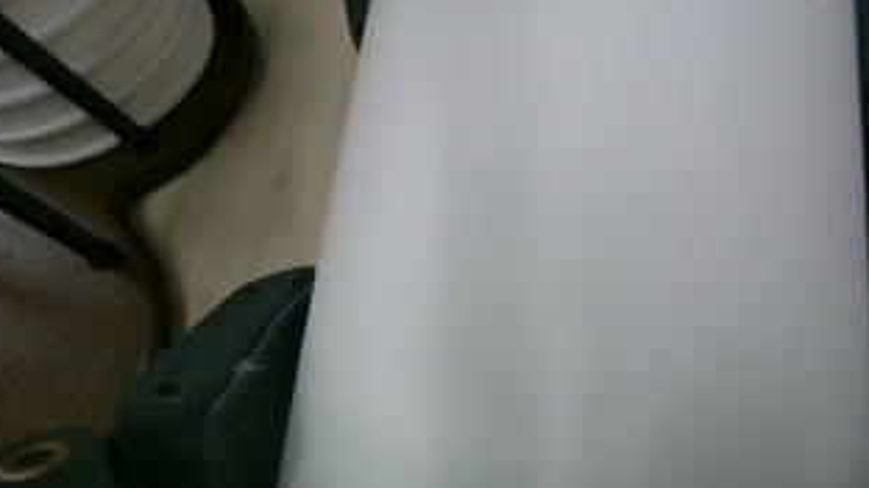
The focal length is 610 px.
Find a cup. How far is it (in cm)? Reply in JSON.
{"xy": [597, 271], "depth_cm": 5.4}
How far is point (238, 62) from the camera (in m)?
0.197
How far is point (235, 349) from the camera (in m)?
0.066
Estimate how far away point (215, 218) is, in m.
0.187
